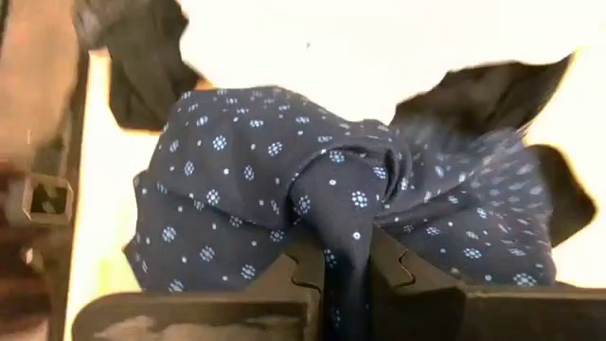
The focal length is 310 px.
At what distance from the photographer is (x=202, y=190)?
11.3 cm

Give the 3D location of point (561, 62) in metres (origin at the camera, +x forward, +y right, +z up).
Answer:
(0.268, 0.223, 0.095)

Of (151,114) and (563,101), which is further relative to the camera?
(151,114)

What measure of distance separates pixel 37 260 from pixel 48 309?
0.190 ft

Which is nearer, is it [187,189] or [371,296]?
[371,296]

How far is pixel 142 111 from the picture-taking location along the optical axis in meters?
0.367

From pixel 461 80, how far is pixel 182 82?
29.4cm

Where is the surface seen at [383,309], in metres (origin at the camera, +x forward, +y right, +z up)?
(0.063, 0.015, -0.029)

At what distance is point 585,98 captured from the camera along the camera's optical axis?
0.284 m

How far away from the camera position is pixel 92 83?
0.401 meters

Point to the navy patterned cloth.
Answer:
[350,189]

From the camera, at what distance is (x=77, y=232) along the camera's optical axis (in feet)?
1.152

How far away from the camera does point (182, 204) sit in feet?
0.383

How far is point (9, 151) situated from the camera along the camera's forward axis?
1.259 feet

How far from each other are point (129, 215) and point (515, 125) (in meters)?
0.401

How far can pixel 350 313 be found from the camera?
0.247ft

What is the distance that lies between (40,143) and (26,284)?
0.168 m

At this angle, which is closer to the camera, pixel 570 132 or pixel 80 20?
pixel 570 132
